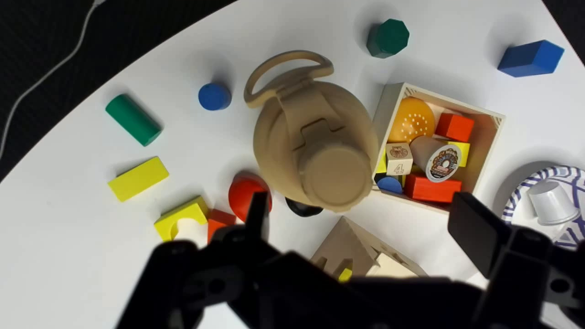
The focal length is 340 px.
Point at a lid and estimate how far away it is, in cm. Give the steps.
Pixel: (338, 176)
Edges: (300, 177), (370, 177)
Size in the image = 370 - 300 = 70 px
Real size: about 3.8 cm
Distance from the camera = focal length * real size / size in the image = 340 * 3.8 / 70 = 18.5 cm
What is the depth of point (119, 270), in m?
0.46
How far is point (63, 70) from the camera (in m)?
1.15
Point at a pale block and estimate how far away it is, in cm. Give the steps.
Pixel: (399, 159)
Edges: (399, 142), (399, 175)
Size in the image = 175 - 142 = 33 px
Real size: about 4.1 cm
Distance from the camera = focal length * real size / size in the image = 340 * 4.1 / 33 = 42.2 cm
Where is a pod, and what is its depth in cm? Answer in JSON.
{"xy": [445, 162], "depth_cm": 39.9}
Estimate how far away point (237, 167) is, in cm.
44.4
